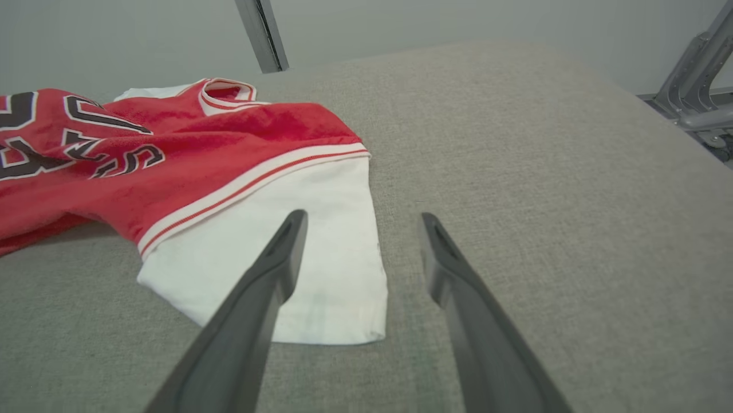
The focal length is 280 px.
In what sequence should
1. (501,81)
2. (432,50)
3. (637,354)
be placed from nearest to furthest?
(637,354)
(501,81)
(432,50)

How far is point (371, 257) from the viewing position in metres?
0.16

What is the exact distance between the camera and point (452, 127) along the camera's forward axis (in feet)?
0.76

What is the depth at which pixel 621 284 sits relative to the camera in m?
0.14

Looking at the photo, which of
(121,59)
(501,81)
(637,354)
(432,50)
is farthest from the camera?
(121,59)

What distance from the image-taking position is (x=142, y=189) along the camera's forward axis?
0.18 m

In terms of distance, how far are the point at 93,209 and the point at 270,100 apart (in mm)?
182

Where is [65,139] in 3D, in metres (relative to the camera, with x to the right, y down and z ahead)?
(-0.222, -0.048, 0.198)

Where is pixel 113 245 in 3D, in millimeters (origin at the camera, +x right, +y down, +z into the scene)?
(-170, 29, 184)

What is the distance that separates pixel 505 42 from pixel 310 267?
374mm

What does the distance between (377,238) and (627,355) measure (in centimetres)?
13.2

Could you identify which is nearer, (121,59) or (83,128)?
(83,128)

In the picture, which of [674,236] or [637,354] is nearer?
[637,354]

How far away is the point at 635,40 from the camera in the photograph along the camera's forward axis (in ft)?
2.03

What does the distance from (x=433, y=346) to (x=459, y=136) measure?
0.16 m

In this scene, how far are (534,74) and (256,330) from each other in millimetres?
337

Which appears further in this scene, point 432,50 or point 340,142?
point 432,50

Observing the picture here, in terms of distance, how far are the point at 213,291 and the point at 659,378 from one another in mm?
214

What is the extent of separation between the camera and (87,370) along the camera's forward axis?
138mm

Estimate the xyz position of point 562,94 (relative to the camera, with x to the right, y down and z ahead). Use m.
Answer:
(0.183, -0.101, 0.255)

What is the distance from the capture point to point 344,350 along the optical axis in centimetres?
13.5

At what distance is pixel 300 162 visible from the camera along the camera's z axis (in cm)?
18.6

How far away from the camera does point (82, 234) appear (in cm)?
19.3
